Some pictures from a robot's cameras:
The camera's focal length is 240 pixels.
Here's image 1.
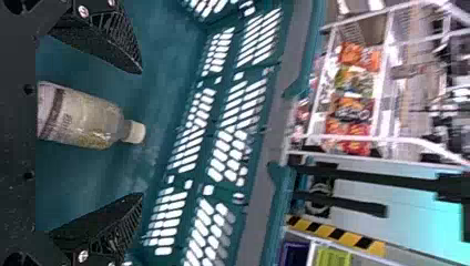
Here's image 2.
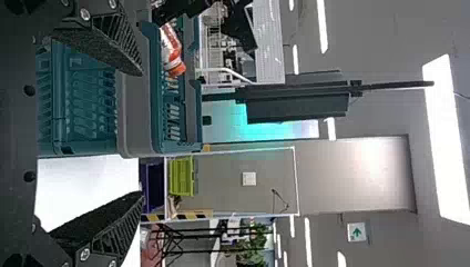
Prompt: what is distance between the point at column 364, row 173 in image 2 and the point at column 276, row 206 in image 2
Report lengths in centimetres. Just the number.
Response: 88.3

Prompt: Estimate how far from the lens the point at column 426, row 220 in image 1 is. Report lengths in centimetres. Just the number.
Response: 151.0

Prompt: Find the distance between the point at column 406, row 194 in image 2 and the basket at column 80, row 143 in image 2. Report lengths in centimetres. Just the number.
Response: 265.3

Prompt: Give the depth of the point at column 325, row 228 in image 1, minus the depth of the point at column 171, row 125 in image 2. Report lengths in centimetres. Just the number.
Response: 127.6

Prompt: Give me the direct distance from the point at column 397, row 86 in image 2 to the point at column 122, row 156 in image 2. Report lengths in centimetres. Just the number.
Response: 176.5

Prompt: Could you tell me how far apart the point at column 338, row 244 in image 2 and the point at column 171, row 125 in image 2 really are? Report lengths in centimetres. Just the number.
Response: 420.7

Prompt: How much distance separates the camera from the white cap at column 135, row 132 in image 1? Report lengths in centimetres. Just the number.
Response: 35.2

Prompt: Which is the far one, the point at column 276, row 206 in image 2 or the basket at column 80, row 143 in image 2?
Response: point at column 276, row 206 in image 2

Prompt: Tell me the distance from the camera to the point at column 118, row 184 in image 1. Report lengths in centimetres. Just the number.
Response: 36.7

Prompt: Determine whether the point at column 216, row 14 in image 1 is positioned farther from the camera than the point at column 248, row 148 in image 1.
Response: Yes

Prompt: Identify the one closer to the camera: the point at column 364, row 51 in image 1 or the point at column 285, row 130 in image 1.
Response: point at column 285, row 130 in image 1

